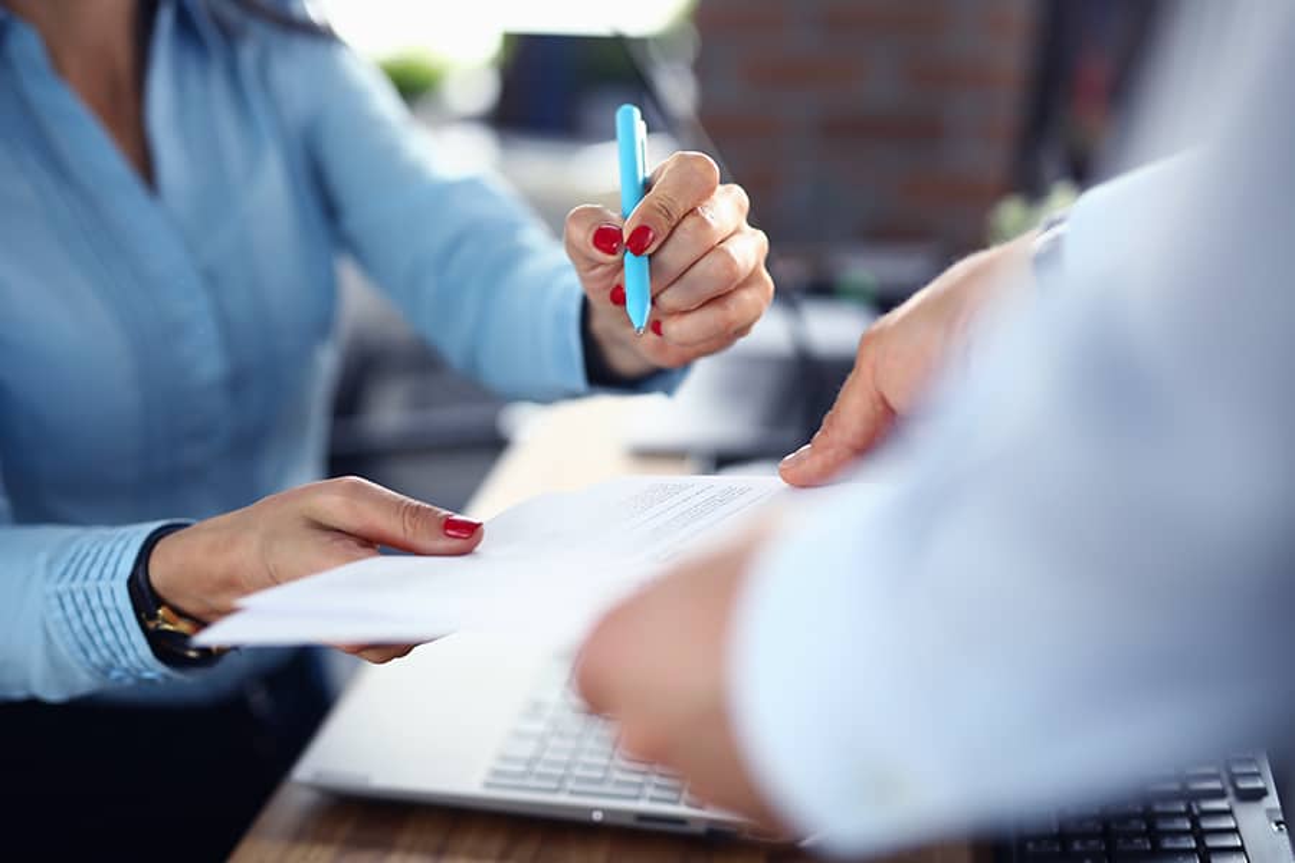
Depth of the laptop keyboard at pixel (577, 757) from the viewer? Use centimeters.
89.2 cm
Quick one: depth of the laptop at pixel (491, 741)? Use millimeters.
917 mm
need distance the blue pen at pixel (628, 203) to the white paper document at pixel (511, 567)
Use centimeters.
21.9 cm
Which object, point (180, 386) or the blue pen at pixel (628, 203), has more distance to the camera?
point (180, 386)
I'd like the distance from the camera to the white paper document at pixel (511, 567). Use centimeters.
73.3 cm
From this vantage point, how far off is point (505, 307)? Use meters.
1.097 m
